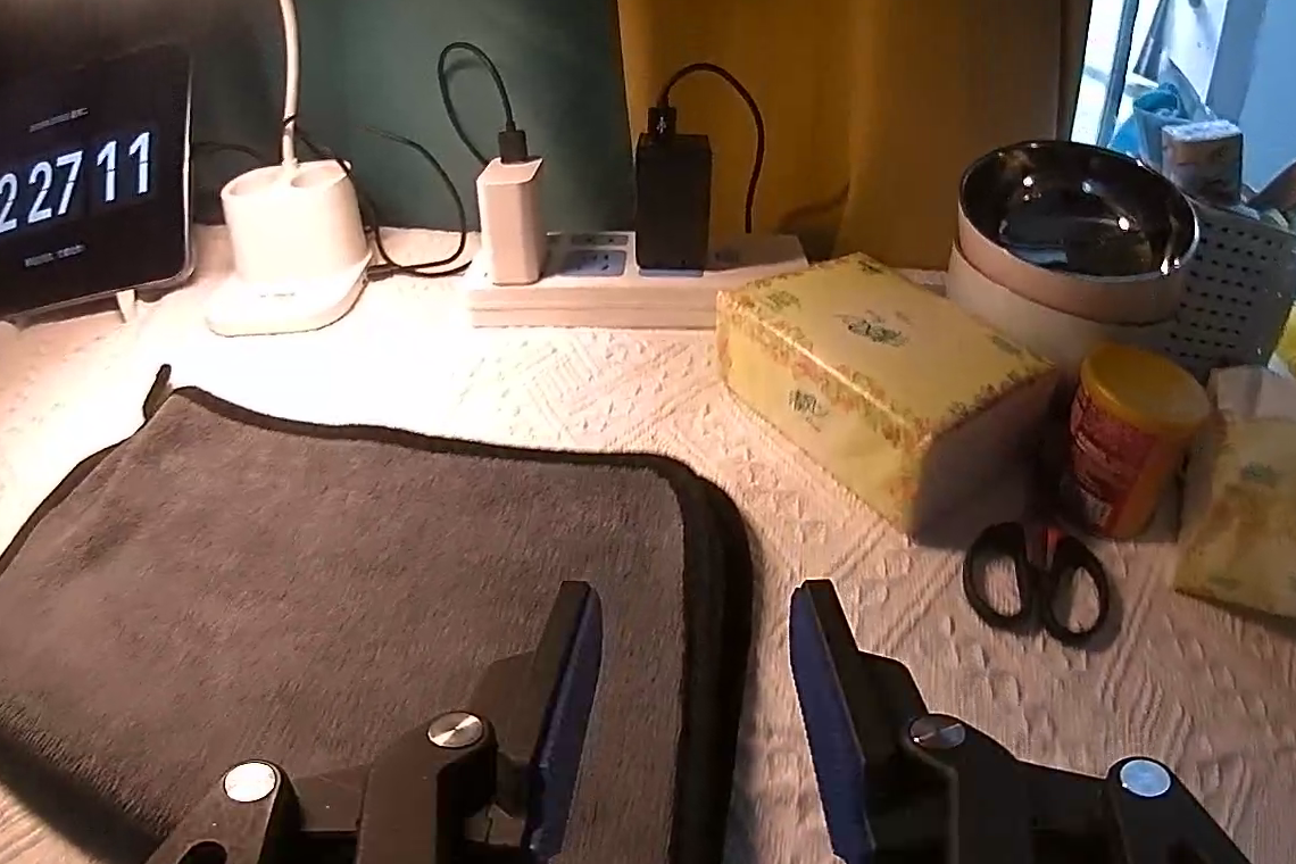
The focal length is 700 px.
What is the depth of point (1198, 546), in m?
0.215
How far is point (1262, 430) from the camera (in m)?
0.205
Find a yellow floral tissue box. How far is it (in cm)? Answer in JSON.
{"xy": [903, 397], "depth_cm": 24.2}
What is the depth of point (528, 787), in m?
0.069
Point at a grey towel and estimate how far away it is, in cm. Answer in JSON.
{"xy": [233, 587], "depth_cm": 20.5}
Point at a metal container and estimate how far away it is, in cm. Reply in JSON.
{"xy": [1073, 227], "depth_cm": 30.1}
